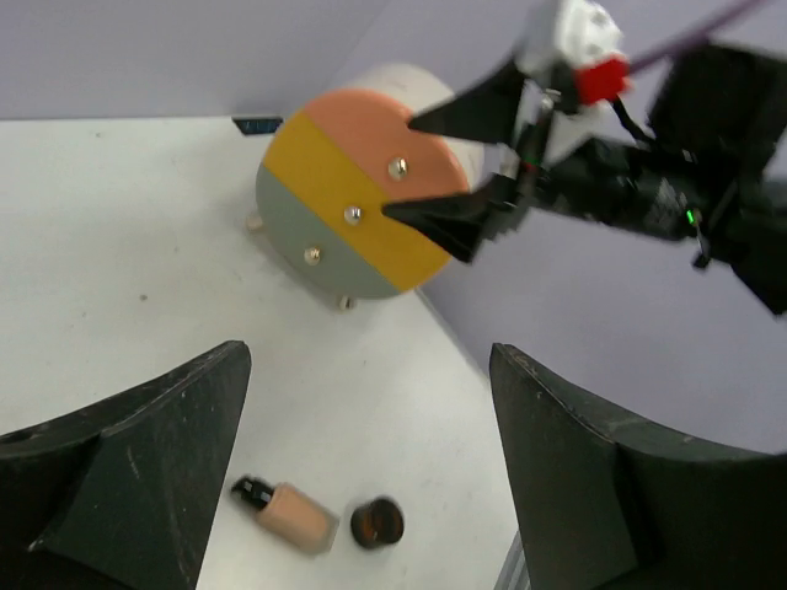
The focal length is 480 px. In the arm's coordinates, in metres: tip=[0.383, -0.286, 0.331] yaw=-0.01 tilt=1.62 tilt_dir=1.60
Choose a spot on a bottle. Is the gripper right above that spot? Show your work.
Bottle: at (288, 513)
Spot straight below the gripper: (98, 562)
Offset right in the image ≈ 0.127 m
Offset up in the image ≈ 0.054 m
Image right, in the arm's axes = (cos(yaw), sin(yaw)) = (cos(-0.01), sin(-0.01)) = (1.000, -0.010)
Image up, in the arm's axes = (-sin(yaw), cos(yaw)) = (0.010, 1.000)
Move = offset right × image right + offset up × image up = 0.127 × (1.000, -0.010) + 0.054 × (0.010, 1.000) = (0.128, 0.053) m
New position = tip + move = (0.383, -0.286) + (0.128, 0.053) = (0.511, -0.233) m
Distance to move = √(0.128² + 0.053²) = 0.139 m
Lined up (within 0.02 m)? 0.139 ≥ 0.02, so no
